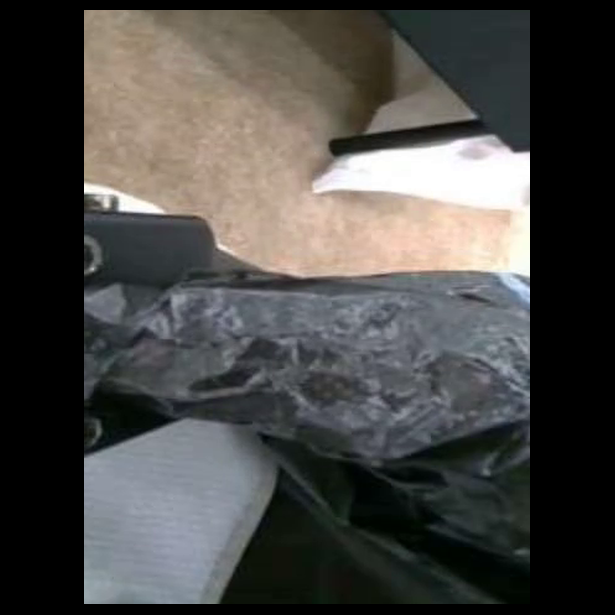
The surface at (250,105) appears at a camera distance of 75.5 centimeters.
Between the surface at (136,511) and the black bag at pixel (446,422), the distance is 15.6 centimeters.
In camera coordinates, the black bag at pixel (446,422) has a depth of 10.7 centimeters.
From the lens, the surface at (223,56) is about 71.8 centimeters away.
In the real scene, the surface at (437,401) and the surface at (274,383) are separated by 2.1 centimeters, point to point.
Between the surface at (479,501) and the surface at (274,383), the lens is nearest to the surface at (274,383).
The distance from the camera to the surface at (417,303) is 11.1 centimeters.
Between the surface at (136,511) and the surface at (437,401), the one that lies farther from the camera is the surface at (136,511).
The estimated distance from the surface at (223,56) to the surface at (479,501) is 69.7 centimeters.
